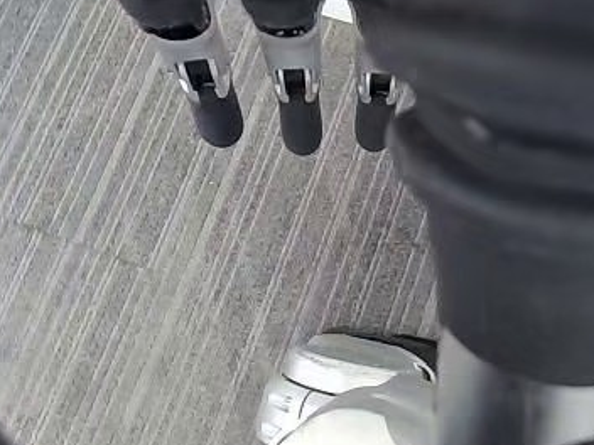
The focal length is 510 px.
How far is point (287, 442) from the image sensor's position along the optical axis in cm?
17.5

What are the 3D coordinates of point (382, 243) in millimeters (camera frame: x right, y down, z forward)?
(102, 25, 606)

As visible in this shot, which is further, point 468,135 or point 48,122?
point 48,122

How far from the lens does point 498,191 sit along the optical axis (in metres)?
0.056

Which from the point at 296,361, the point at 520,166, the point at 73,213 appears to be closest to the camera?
the point at 520,166

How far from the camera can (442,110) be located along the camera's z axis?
5.8cm

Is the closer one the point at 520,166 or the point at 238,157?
the point at 520,166

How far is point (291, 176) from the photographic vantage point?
0.644 m

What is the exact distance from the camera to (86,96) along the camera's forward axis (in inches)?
28.39

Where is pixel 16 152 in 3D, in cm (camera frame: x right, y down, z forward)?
(-34.4, -9.1, 72.9)

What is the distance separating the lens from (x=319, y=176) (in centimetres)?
63.5

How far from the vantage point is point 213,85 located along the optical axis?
0.163 m

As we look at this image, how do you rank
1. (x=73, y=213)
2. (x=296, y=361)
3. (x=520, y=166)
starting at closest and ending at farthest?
(x=520, y=166) < (x=296, y=361) < (x=73, y=213)

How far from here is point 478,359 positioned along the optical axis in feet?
0.234

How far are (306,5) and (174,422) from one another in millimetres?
605

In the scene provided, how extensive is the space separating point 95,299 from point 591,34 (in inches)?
27.53

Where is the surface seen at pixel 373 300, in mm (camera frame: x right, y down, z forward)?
(91, 92, 602)

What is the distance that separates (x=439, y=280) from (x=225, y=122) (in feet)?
0.418

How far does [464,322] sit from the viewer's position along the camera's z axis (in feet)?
0.230

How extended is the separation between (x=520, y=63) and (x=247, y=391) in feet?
2.050

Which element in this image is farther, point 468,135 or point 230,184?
point 230,184

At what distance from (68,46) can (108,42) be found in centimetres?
5.3

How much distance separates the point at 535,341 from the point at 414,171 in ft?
0.093
